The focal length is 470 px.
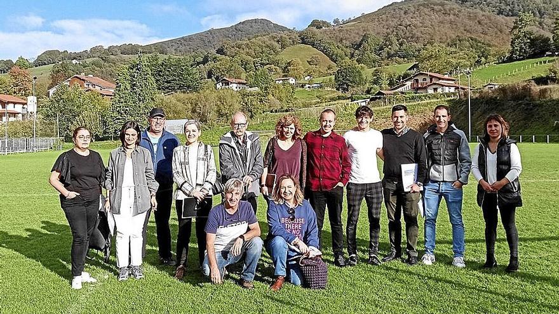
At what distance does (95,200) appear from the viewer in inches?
198

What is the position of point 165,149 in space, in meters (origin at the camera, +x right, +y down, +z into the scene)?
(-1.39, -0.09, 5.71)

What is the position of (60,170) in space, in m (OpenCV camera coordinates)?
(-2.26, 0.14, 4.83)

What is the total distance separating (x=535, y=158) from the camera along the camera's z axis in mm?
20844

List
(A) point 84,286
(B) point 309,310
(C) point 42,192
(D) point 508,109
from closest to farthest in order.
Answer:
(B) point 309,310, (A) point 84,286, (C) point 42,192, (D) point 508,109

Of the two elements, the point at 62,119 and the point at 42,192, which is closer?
the point at 42,192

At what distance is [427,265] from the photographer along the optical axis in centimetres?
552

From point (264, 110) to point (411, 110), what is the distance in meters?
18.3

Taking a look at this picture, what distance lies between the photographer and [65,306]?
4473mm

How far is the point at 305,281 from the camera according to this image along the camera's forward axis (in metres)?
4.84

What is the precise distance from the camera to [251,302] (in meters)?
4.45

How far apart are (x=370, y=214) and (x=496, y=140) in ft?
5.53

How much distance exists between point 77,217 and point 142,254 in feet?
2.89

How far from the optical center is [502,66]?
74.5m

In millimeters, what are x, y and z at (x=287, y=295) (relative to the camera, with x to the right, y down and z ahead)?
(78, 1374, 4613)

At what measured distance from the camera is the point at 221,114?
5816 centimetres

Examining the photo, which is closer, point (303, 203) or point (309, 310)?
point (309, 310)

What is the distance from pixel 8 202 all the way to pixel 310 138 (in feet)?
31.0

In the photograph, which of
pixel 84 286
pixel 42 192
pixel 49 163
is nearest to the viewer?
pixel 84 286

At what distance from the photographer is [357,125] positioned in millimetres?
5648

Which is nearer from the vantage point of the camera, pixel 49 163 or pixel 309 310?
pixel 309 310

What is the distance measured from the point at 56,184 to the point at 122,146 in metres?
0.79

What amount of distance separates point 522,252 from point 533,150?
23826mm
